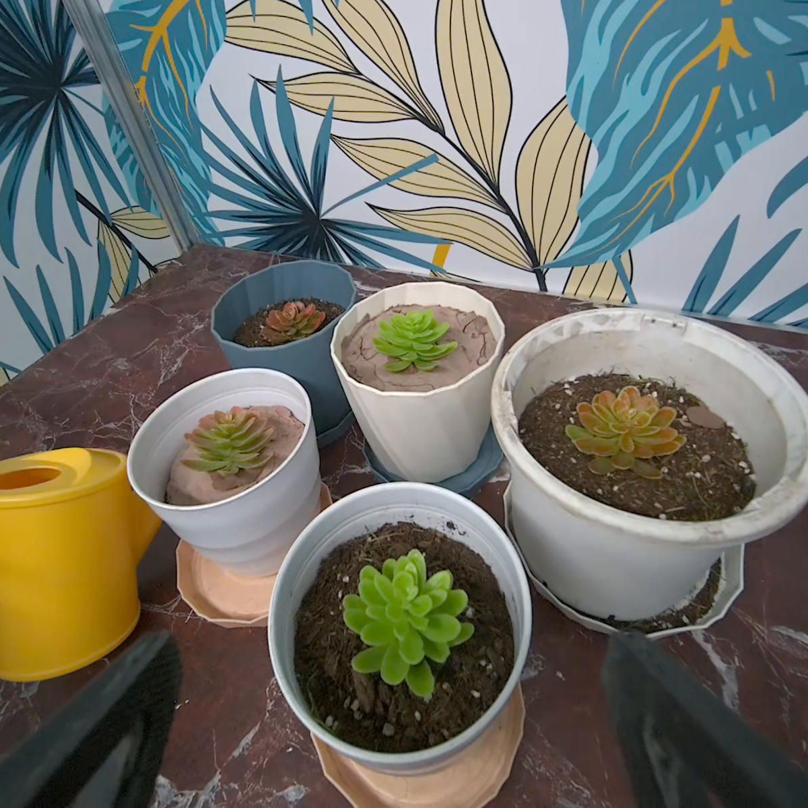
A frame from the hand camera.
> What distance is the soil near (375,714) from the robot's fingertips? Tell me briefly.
approx 15.2 centimeters
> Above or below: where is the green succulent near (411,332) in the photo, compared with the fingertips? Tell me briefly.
The green succulent near (411,332) appears above the fingertips in the photo.
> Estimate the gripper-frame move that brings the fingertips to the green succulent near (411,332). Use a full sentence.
It's 1.4 centimeters to the right, 2.9 centimeters down and 27.8 centimeters forward in the gripper's frame.
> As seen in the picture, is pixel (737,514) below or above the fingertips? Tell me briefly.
In the picture, pixel (737,514) is above the fingertips.
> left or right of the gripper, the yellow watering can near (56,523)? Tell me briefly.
Should be left.
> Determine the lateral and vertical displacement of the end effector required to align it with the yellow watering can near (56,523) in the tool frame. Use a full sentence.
It's 21.2 centimeters to the left and 10.6 centimeters down in the gripper's frame.
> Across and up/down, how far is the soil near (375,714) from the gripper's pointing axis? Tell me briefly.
Shift 0.8 centimeters to the left and 13.5 centimeters down.
